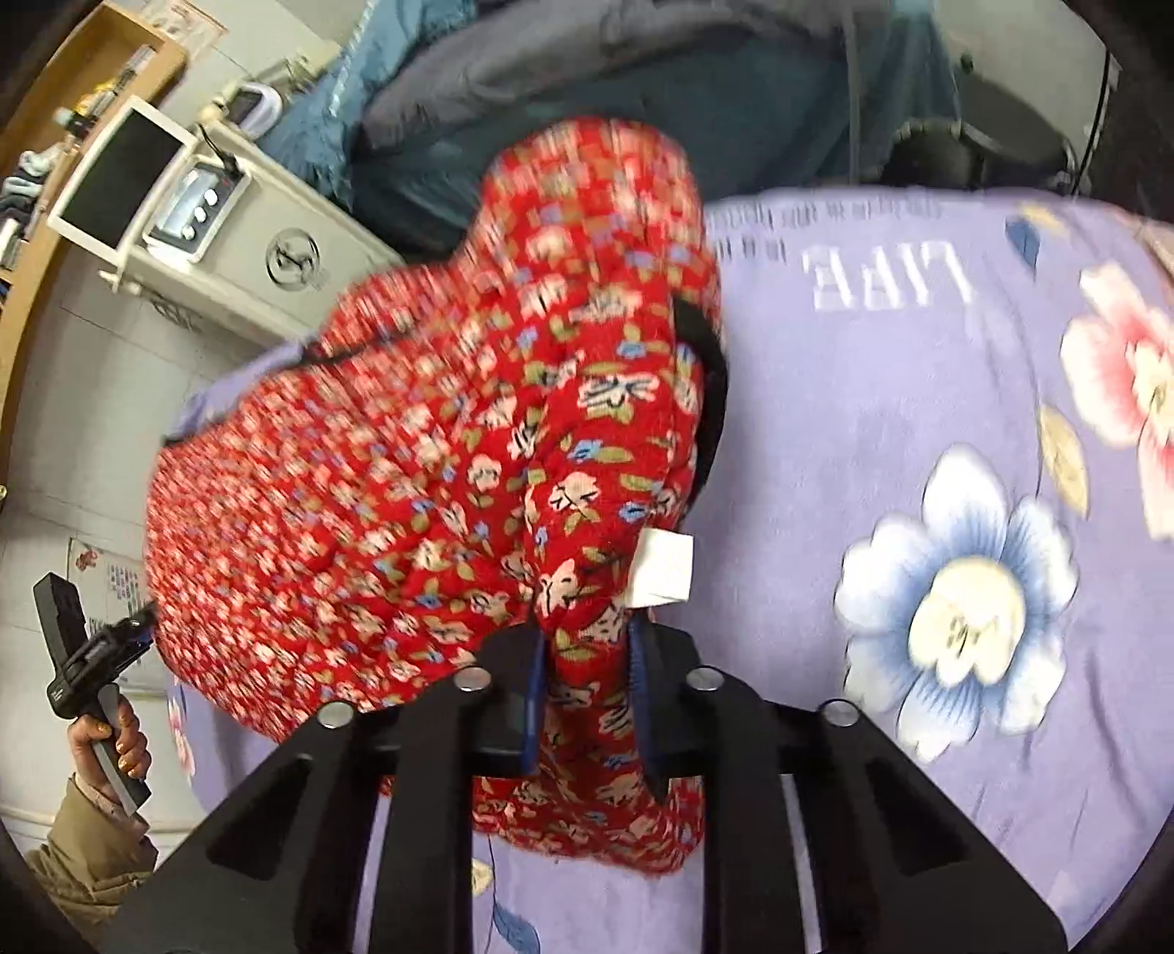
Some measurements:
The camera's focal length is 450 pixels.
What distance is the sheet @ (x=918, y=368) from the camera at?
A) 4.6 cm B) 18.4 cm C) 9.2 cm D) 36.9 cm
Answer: B)
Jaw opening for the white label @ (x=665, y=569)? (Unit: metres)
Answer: 0.015 m
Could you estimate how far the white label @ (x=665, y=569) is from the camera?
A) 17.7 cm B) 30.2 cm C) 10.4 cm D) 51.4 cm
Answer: C)
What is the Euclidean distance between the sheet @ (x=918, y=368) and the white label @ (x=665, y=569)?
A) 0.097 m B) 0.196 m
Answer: B)
